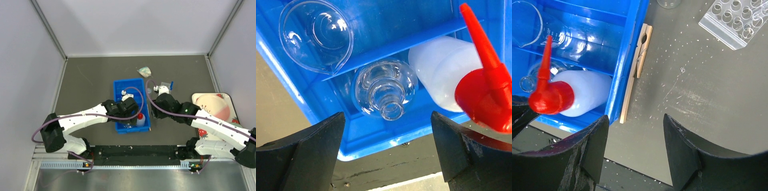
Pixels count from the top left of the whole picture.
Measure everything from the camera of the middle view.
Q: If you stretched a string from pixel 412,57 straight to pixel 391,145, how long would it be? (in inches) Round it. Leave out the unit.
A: 4
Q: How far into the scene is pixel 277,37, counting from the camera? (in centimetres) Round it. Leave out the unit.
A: 12
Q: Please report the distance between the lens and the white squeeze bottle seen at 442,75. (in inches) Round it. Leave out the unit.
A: 5
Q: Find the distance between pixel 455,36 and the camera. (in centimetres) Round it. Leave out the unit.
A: 20
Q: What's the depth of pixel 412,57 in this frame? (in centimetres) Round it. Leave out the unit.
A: 19
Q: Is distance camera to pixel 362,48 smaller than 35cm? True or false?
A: true
